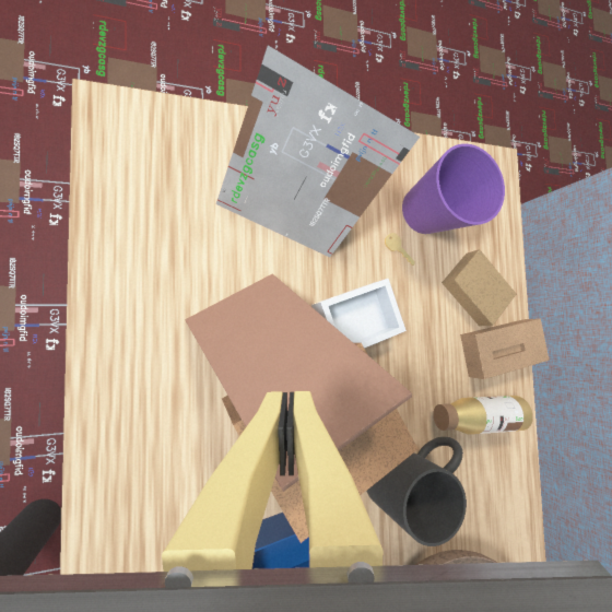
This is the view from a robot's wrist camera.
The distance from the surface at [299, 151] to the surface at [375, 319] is 208 mm.
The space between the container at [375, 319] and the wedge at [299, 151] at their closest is 46 mm.
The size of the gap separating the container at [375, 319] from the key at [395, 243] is 47 mm.
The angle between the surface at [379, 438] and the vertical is 90°.
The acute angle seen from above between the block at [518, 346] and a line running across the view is 11°.
